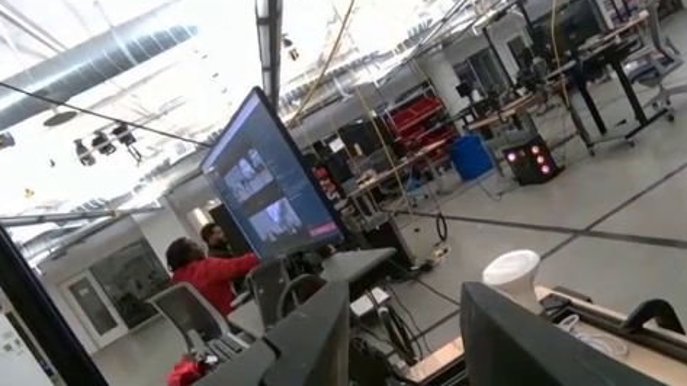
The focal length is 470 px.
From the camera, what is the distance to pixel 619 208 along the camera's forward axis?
3287 mm

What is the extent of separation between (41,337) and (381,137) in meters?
4.795

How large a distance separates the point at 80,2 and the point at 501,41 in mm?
4156

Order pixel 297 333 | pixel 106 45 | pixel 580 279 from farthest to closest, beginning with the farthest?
pixel 106 45, pixel 580 279, pixel 297 333

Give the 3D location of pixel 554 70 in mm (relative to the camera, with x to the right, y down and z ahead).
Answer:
(2081, -1209, 4621)

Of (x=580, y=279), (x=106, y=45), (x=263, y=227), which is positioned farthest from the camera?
(x=106, y=45)

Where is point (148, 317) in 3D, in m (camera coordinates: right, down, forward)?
(-2.098, 1.344, 5.075)

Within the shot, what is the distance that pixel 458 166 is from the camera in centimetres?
580.4

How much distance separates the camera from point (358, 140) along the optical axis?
5398 mm

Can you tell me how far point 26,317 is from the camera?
2.248 ft

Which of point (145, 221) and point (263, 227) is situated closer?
point (263, 227)

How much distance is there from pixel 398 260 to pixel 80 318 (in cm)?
339.0

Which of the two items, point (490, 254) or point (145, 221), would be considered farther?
point (145, 221)

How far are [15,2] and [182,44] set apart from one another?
1.047 m

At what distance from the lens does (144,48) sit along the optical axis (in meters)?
3.527

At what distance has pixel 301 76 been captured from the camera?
5.176m

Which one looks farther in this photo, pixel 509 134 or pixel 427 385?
pixel 509 134

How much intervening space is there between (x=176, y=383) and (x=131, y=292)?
4.091 metres

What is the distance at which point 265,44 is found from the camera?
363.0 cm

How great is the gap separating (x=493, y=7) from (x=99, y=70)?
4.060m

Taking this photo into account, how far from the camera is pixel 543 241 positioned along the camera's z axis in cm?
344.1

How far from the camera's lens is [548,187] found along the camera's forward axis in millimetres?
4520

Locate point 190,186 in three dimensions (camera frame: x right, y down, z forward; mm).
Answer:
(-1656, -66, 5198)
